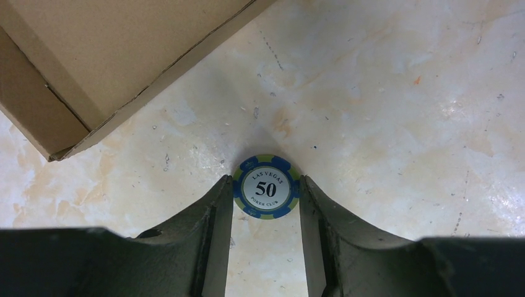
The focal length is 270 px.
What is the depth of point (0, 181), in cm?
17.8
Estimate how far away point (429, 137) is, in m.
0.136
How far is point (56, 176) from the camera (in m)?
0.171
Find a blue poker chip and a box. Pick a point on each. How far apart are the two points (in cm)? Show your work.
Blue poker chip: at (267, 176), depth ~ 14.9 cm
Box: at (95, 52), depth ~ 14.1 cm
Offset across the image ~ 11.3 cm
Depth offset = 14.9 - 14.1 = 0.8 cm
Total distance = sqrt(offset across the image**2 + depth offset**2) = sqrt(11.3**2 + 0.8**2) = 11.3 cm
